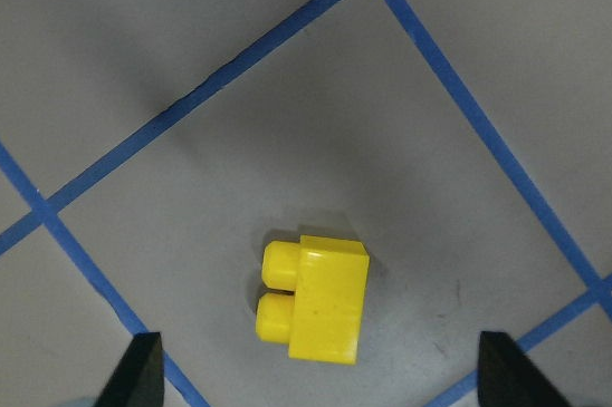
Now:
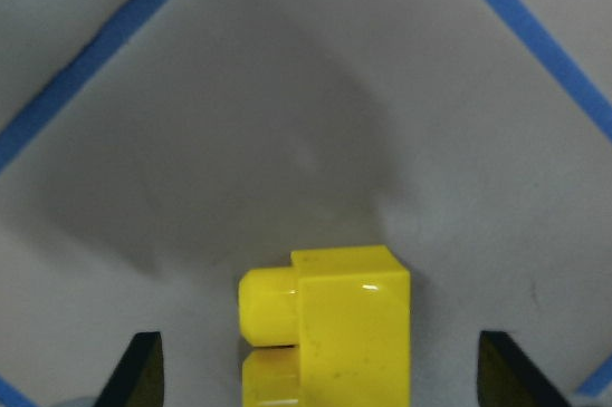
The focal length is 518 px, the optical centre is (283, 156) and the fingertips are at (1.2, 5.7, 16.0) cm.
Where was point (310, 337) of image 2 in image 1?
[303, 285]
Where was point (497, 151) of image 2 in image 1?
[445, 193]
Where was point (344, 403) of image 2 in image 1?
[317, 331]
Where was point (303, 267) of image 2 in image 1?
[305, 243]
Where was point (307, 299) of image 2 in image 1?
[304, 261]
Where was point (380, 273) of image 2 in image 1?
[350, 254]
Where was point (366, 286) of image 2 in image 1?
[341, 259]
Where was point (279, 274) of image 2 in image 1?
[291, 246]
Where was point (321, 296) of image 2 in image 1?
[313, 261]
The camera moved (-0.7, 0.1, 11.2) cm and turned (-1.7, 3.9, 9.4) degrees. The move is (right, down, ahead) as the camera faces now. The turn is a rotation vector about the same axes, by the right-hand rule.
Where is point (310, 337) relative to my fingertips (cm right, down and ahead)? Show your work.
In image 1: (303, 285)
Lens distortion: small
With the camera's turn undone = (303, 285) rotated by (1.7, -3.9, -9.4) degrees = (287, 267)
Parallax in y = 267 - 337 = -70 px
Pixels from centre = 267 - 156 = 111 px
Depth = (focal length * move down - pixels from centre * move ahead) / parallax = (518 * 0.1 - 111 * 11.2) / (-70) = (51.8 - 1243.2) / (-70) = -1191.4 / (-70) = 17.0 cm
Right of the camera = (x - centre x) * depth / focal length = (310 - 283) * 17.0 / 518 = 0.9 cm
Down from the camera = (y - centre y) * depth / focal length = (337 - 156) * 17.0 / 518 = 5.9 cm
From the fingertips = (right, down, depth) - fingertips = (0.9, 5.9, 17.0) - (1.2, 5.7, 16.0) = (-0.3, 0.2, 1.0) cm
If I closed now, would that point be between the fingertips? maybe
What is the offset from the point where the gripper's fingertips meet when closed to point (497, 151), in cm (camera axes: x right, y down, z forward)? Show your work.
In image 1: (445, 193)
Lens distortion: small
With the camera's turn undone = (445, 193) rotated by (1.7, -3.9, -9.4) degrees = (410, 154)
Parallax in x = 410 - 497 = -87 px
Pixels from centre = 410 - 283 = 127 px
Depth = (focal length * move right - pixels from centre * move ahead) / parallax = (518 * (-0.7) - 127 * 11.2) / (-87) = (-362.6 - 1422.4) / (-87) = -1785 / (-87) = 20.5 cm
Right of the camera = (x - centre x) * depth / focal length = (497 - 283) * 20.5 / 518 = 8.5 cm
Down from the camera = (y - centre y) * depth / focal length = (151 - 156) * 20.5 / 518 = -0.2 cm
From the fingertips = (right, down, depth) - fingertips = (8.5, -0.2, 20.5) - (1.2, 5.7, 16.0) = (7.3, -5.9, 4.5) cm
If I closed now, would that point be between the fingertips? no
